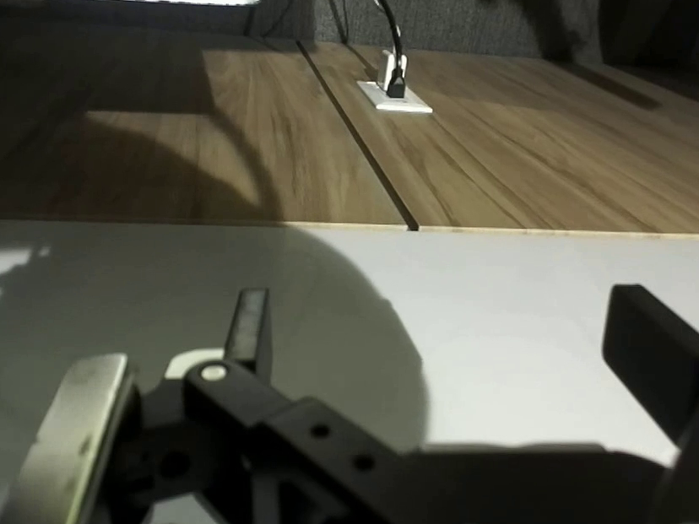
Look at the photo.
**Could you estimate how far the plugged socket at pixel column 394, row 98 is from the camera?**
Approximately 88.9 centimetres.

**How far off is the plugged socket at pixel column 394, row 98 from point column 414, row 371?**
Approximately 60.1 centimetres.

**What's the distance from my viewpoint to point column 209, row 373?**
Approximately 11.3 centimetres.

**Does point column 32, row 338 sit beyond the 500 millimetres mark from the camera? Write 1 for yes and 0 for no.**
0

